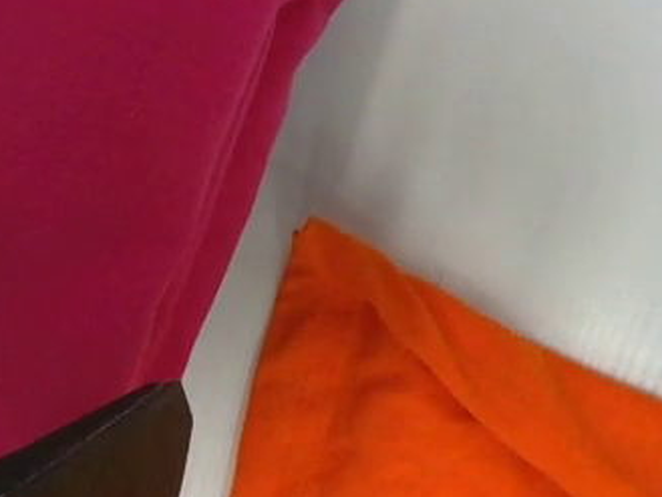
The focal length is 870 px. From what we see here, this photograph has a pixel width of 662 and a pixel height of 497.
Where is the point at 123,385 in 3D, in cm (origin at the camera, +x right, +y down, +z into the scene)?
(-3.7, 2.5, 16.2)

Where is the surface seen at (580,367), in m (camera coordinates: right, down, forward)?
(0.074, 0.035, 0.248)

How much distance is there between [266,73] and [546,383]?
0.411 feet

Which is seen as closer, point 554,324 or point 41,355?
point 41,355

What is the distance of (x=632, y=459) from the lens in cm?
25.0

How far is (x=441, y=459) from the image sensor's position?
250 mm

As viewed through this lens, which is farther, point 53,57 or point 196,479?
point 196,479

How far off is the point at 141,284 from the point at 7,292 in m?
0.022

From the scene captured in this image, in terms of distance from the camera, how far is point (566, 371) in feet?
0.815

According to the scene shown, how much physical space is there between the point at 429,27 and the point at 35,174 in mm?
128

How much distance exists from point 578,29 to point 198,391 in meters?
0.148

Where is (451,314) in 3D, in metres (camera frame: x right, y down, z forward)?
(0.035, 0.019, 0.247)

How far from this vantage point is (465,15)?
0.241 metres

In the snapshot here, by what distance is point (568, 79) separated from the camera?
0.243 metres

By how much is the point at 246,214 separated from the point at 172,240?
0.037m

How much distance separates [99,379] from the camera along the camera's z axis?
0.525 ft

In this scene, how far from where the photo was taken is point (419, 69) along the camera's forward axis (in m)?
0.242

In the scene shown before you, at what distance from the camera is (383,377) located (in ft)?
0.813

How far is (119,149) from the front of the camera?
0.504 ft

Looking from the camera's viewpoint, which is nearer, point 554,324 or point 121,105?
point 121,105

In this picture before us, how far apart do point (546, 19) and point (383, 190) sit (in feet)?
0.218
